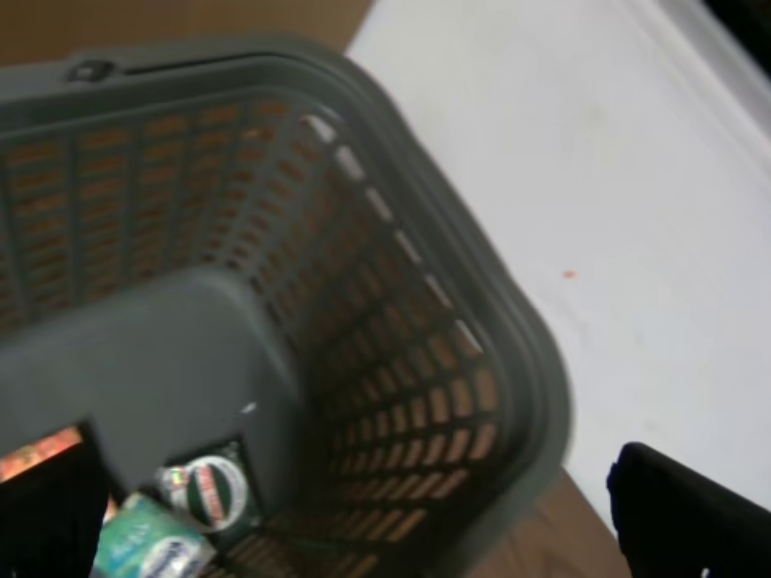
- I want to know the distance between the gripper fingertips and the package located at [151, 546].
[a] 1.49 metres [b] 0.69 metres [c] 0.15 metres [d] 0.32 metres
- d
